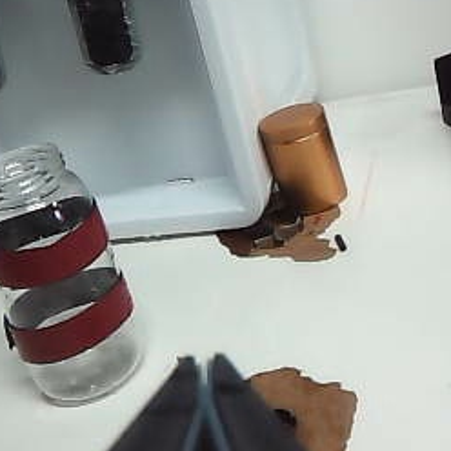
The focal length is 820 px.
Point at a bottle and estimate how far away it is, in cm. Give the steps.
Pixel: (42, 235)
Edges: (14, 152), (95, 397)
Size in pixels = sqrt((95 - 14)^2 + (397 - 152)^2) = 258 px
Physical size ≈ 13.2 cm
Depth = focal length * physical size / size in pixels = 820 * 13.2 / 258 = 42.0 cm
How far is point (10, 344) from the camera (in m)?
0.463
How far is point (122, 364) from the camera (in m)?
0.434
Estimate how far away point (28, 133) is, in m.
0.638
